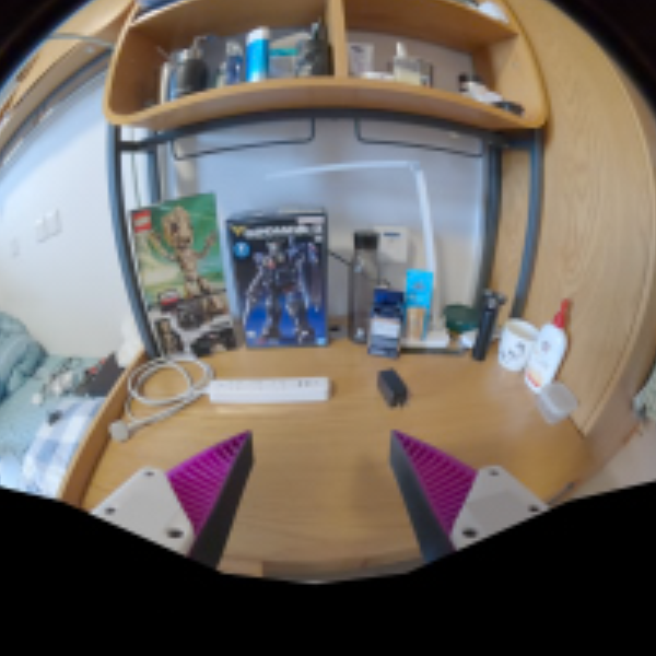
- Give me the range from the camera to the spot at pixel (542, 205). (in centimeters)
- 44.6 centimeters, roughly.
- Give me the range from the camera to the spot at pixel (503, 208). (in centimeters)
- 60.6 centimeters, roughly.
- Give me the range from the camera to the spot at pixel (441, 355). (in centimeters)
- 62.1 centimeters, roughly.
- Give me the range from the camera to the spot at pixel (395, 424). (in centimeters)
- 45.9 centimeters, roughly.
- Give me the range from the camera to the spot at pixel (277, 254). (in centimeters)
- 53.8 centimeters, roughly.
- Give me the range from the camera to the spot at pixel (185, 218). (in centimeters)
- 50.1 centimeters, roughly.
